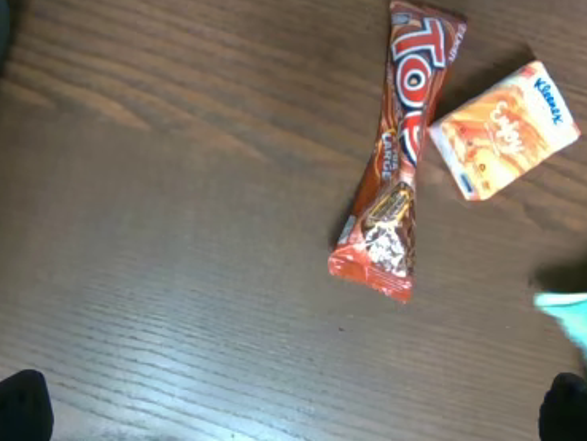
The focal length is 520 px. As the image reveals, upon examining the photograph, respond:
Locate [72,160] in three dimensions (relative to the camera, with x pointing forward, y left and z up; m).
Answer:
(0.317, 0.136, 0.037)

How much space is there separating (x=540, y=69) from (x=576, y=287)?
0.141m

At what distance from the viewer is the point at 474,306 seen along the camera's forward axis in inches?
12.93

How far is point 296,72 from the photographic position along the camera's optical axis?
32.1 centimetres

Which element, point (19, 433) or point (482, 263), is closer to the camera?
point (19, 433)

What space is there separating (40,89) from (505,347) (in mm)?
333

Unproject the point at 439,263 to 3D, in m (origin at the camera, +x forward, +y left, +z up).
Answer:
(0.327, -0.092, -0.027)

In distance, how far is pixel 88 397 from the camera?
32.0 centimetres

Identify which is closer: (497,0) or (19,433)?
(19,433)

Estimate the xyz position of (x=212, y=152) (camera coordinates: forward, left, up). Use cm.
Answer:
(32.0, 5.0, 4.2)

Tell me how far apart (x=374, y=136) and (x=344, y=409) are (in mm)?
173

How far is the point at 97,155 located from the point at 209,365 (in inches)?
5.79

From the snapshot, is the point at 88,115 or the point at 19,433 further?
the point at 88,115

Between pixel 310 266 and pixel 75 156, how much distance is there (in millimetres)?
160

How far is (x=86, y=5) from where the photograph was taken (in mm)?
315

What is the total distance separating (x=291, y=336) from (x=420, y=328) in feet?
0.268

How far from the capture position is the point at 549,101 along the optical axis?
0.976 ft

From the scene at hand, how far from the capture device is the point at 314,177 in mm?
323

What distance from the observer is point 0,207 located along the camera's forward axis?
1.035ft

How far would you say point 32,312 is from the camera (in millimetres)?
317

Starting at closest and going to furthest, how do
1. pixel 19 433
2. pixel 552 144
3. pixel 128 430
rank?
pixel 19 433 → pixel 552 144 → pixel 128 430

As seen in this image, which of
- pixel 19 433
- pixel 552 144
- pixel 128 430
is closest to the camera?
pixel 19 433

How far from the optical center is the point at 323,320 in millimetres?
325
